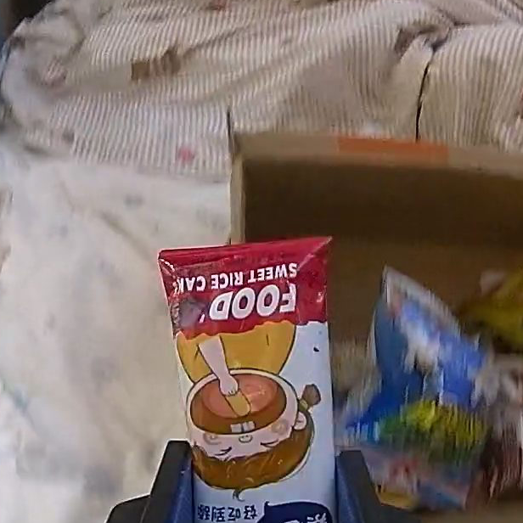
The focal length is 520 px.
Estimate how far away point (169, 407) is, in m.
0.33
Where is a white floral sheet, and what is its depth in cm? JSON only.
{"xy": [56, 381], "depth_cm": 34.2}
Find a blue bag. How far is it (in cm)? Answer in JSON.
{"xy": [430, 390], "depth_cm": 23.4}
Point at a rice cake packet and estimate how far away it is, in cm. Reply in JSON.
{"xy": [255, 441], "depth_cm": 11.1}
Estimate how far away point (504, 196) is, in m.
0.27
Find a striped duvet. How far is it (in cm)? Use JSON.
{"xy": [345, 16], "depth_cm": 50.4}
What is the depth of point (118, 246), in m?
0.43
